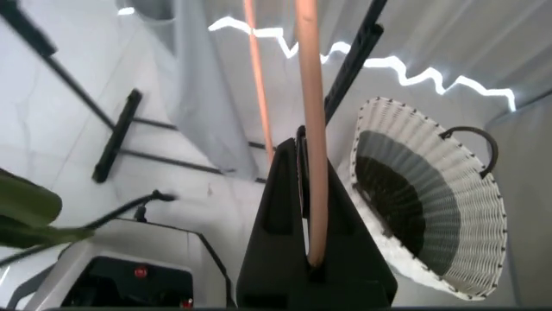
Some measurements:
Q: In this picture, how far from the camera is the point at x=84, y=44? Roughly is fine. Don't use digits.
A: Forty-nine inches.
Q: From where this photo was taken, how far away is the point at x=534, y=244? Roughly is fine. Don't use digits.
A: Forty inches.
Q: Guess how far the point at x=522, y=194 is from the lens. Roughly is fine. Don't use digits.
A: Forty-four inches.
